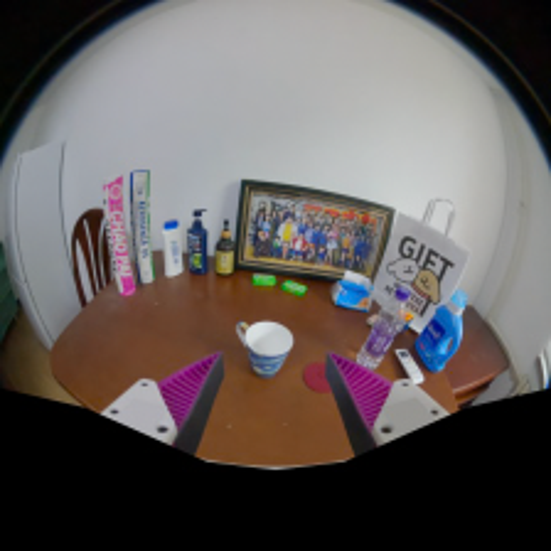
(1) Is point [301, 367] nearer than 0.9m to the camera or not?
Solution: Yes
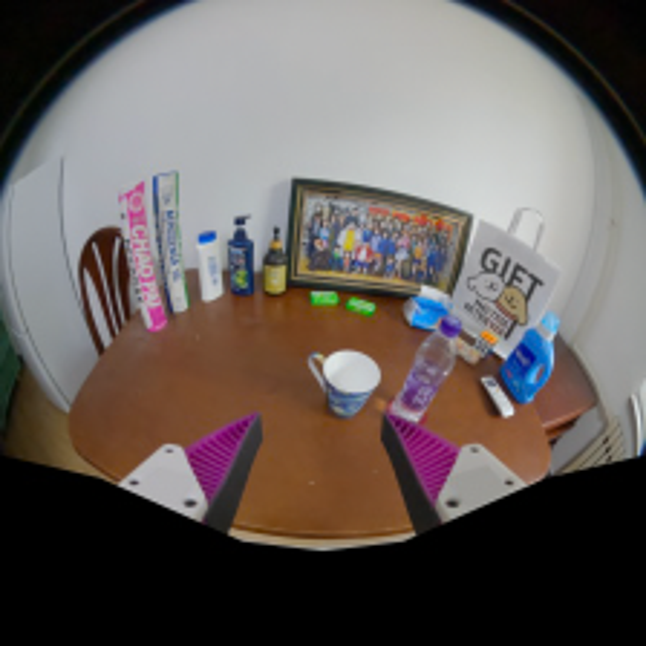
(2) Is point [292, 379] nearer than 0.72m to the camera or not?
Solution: Yes
